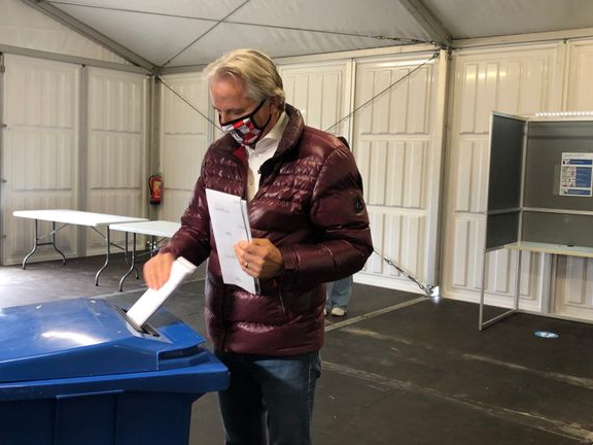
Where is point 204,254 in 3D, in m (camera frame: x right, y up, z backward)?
(-0.25, -0.09, -1.72)

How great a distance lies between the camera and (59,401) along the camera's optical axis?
1.28 metres

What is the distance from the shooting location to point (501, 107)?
242 inches

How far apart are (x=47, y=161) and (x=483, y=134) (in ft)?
17.3

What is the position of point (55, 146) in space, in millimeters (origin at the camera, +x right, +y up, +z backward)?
(-3082, 966, -8041)

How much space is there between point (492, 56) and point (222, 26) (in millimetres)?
3027

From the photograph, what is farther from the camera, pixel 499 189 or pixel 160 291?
pixel 499 189

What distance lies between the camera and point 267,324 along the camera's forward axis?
61.0 inches

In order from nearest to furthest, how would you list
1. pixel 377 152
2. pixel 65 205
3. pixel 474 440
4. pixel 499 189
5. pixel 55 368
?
pixel 55 368
pixel 474 440
pixel 499 189
pixel 377 152
pixel 65 205

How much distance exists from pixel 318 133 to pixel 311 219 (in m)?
0.22

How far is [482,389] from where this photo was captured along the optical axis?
153 inches

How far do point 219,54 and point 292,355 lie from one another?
701 cm

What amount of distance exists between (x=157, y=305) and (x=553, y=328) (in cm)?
480

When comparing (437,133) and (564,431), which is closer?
(564,431)

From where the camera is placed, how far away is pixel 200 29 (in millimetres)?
7523

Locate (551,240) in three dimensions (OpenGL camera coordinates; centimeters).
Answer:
(232, -16, -584)

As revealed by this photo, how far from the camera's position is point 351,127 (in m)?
7.14

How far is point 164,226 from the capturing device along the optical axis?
6751mm

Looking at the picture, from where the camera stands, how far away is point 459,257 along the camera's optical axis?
21.4 ft

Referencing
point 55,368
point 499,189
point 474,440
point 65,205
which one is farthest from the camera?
point 65,205

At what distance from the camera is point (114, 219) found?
6.89 metres

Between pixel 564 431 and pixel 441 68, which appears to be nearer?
pixel 564 431

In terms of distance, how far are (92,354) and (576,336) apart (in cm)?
482
